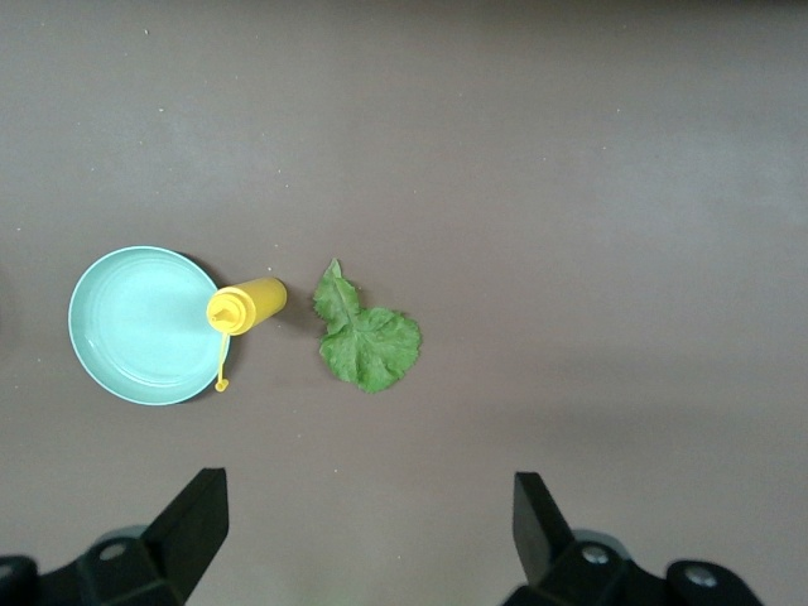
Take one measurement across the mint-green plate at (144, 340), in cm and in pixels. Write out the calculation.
True span ≈ 19.6 cm
Opposite edges: (145, 246), (145, 403)
Span in the image = 403 - 246 = 157 px
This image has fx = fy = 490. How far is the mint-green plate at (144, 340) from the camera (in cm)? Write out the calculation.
Depth = focal length * true span / span in the image = 490 * 19.6 / 157 = 61.2 cm
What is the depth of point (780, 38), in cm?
56.4
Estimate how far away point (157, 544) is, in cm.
11.3
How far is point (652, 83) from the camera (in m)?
0.57
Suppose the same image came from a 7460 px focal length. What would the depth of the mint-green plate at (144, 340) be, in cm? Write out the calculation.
Depth = focal length * true span / span in the image = 7460 * 19.6 / 157 = 931.3 cm
